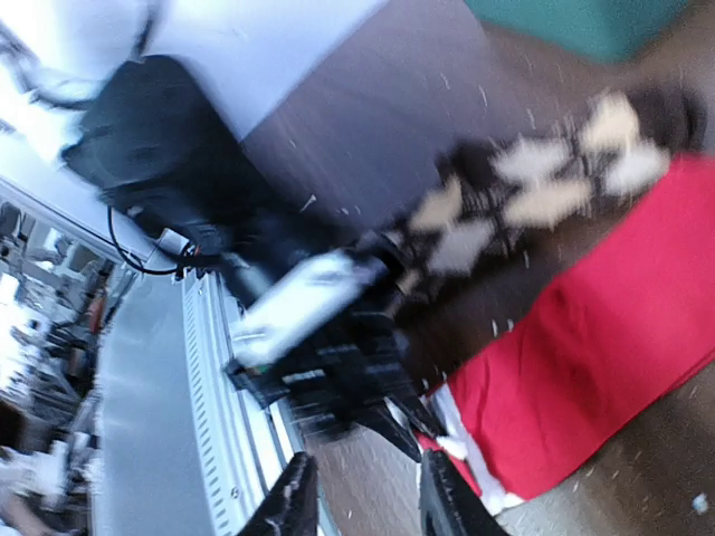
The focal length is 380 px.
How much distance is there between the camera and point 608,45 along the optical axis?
199 millimetres

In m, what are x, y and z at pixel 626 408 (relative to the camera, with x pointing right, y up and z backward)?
(0.119, -0.065, -0.135)

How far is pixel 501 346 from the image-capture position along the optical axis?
0.195 metres

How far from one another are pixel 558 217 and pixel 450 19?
0.347 meters

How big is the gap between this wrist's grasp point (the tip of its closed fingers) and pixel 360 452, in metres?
0.149

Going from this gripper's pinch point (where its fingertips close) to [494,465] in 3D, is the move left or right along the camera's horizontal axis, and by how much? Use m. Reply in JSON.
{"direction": "right", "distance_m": 0.065}

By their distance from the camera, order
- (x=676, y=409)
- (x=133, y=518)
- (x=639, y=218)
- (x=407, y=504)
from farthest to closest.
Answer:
(x=133, y=518)
(x=407, y=504)
(x=639, y=218)
(x=676, y=409)

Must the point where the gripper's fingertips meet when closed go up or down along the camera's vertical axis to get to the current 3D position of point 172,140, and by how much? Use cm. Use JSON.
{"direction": "up", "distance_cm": 10.1}

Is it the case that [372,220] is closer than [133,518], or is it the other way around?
[372,220]

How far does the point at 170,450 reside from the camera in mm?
372

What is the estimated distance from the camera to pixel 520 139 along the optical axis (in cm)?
25.4

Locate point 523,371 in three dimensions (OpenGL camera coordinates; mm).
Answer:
(83, -55, -179)

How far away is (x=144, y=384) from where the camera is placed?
1.643 feet

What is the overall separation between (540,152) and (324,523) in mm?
289

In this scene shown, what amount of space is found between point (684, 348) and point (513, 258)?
11.5 cm

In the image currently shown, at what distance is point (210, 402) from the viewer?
356mm

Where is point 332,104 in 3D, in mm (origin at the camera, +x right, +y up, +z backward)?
(-42, 221, -488)

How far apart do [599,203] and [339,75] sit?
460 mm

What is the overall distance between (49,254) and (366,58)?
128.8cm

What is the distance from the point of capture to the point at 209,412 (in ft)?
1.148

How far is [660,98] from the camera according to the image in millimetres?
164

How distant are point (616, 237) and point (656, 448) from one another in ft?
0.361

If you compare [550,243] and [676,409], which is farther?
[550,243]

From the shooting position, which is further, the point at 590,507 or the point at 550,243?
the point at 550,243

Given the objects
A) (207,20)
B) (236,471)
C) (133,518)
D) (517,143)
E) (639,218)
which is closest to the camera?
(639,218)

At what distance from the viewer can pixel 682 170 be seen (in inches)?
5.95

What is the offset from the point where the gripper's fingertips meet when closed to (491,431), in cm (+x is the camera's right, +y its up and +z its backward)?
(6.5, -3.1, -8.3)
